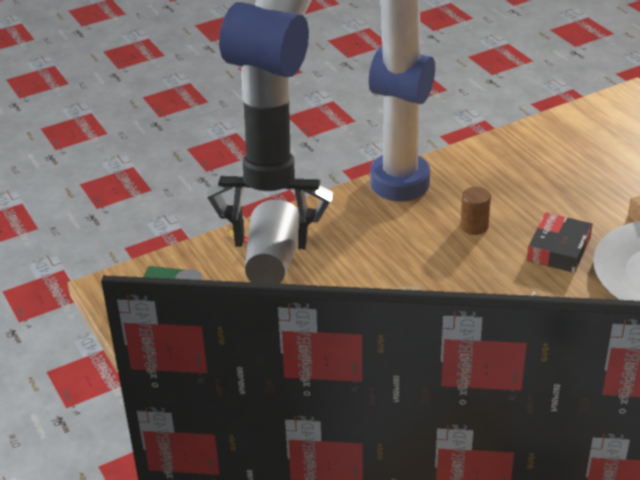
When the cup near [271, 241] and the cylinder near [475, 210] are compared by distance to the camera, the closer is the cup.
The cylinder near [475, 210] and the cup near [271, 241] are 0.41 m apart.
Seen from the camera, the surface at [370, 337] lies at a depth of 1.05 m.
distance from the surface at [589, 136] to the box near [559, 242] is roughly 0.32 m
